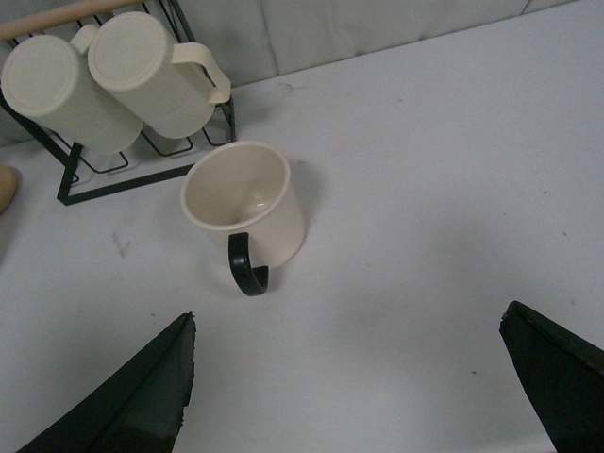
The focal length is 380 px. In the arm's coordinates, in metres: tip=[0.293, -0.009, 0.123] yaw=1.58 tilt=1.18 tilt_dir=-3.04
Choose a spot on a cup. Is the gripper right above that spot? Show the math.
Cup: pixel (246, 202)
Going straight down, the gripper lands at: (371, 437)
Offset right in the image ≈ -0.109 m
Offset up in the image ≈ 0.221 m
Image right, in the arm's axes = (cos(yaw), sin(yaw)) = (cos(1.58), sin(1.58)) = (-0.009, 1.000)
Image up, in the arm's axes = (-sin(yaw), cos(yaw)) = (-1.000, -0.009)
Move = offset right · image right + offset up · image up = -0.109 · (-0.009, 1.000) + 0.221 · (-1.000, -0.009) = (-0.220, -0.111) m
Target = tip + move = (0.293, -0.009) + (-0.220, -0.111) = (0.073, -0.120) m
Length of the move = √((-0.220)² + (-0.111)²) = 0.246 m
Lined up (within 0.02 m)? 0.246 ≥ 0.02, so no
